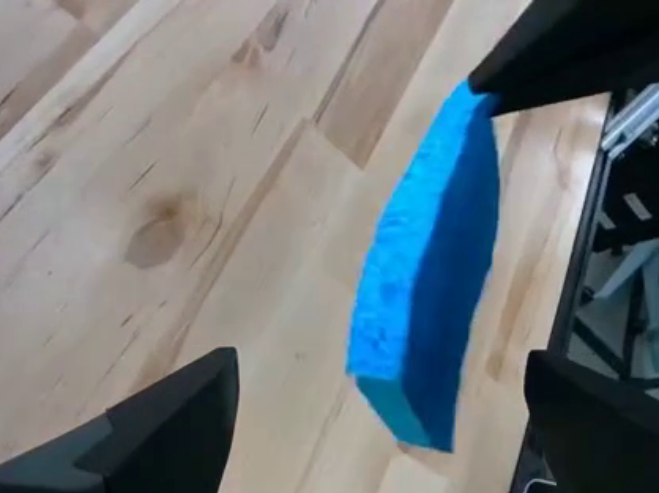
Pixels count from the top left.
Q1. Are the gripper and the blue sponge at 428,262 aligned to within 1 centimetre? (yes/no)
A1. no

